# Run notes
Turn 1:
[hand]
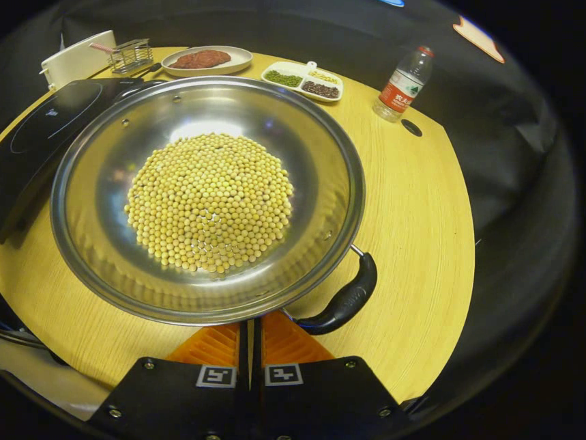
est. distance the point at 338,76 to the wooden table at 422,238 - 48.7 cm
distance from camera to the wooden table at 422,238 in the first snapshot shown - 26.4 cm
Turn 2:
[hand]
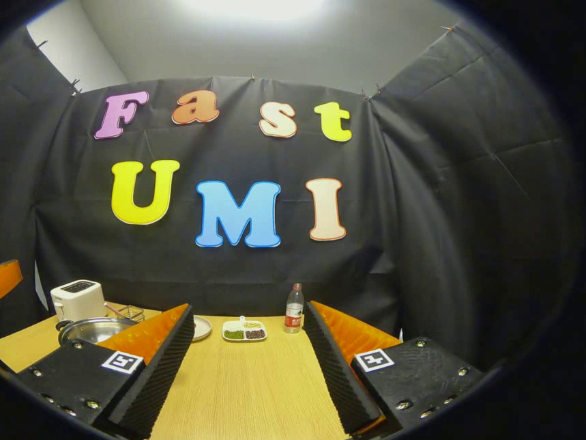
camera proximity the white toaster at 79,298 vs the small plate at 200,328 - the white toaster
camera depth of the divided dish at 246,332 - 68.5 cm
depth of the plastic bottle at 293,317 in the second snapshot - 72.3 cm
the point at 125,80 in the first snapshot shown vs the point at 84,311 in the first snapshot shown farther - the point at 125,80 in the first snapshot shown
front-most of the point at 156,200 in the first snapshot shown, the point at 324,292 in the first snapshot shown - the point at 156,200 in the first snapshot shown
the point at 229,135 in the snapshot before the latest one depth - 21.1 cm
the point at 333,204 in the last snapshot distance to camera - 95.6 cm
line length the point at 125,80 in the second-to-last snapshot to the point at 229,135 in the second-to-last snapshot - 25.7 cm
